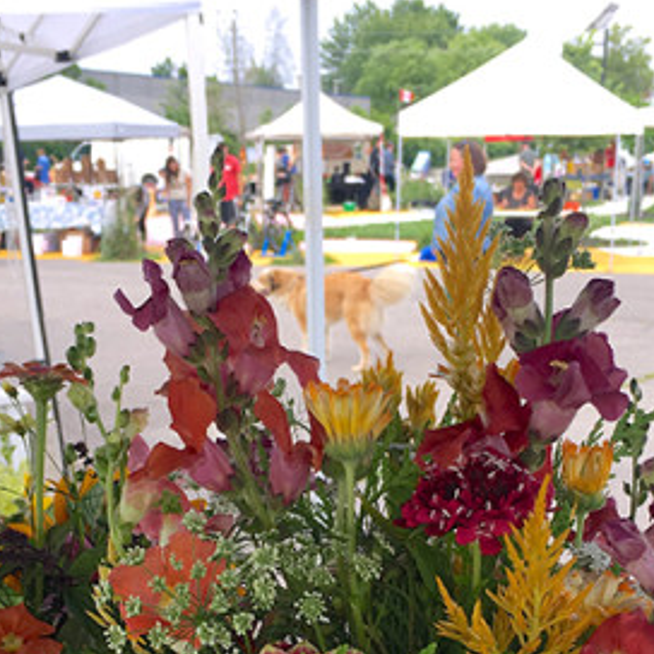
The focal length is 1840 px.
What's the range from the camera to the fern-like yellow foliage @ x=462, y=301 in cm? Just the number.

87.8

